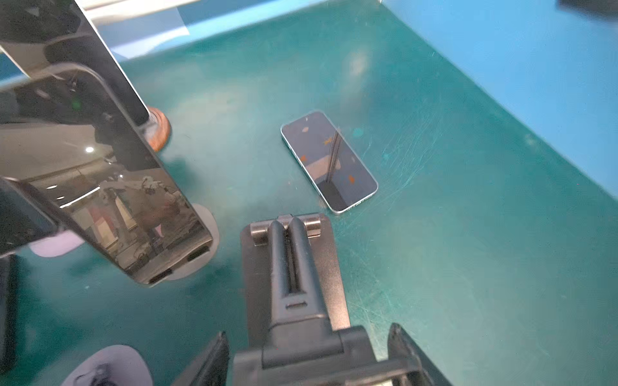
* **camera range to the spot at (251, 359):** 7 centimetres.
* **range to the spot at (138, 137):** 14 centimetres.
* **distance camera to the spot at (270, 21):** 43 centimetres.
* **the spot at (557, 103) depth (from camera):** 30 centimetres.
* **the spot at (525, 180) depth:** 29 centimetres.
* **measured depth of the spot at (531, 191):** 28 centimetres.
